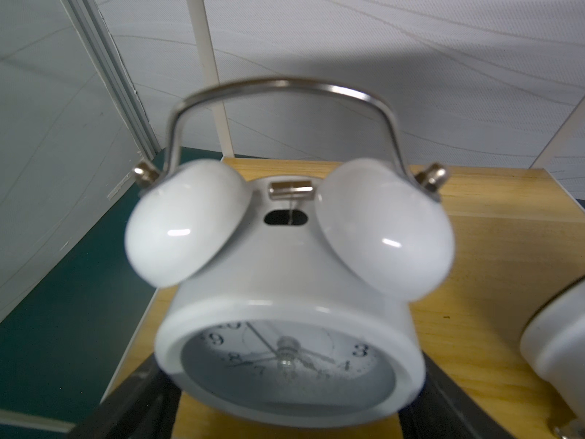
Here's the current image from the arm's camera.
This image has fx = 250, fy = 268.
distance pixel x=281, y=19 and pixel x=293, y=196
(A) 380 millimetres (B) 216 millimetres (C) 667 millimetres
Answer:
A
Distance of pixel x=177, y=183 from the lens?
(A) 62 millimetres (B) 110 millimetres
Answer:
A
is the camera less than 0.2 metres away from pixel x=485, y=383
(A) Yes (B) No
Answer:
A
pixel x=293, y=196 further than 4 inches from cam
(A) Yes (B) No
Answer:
B
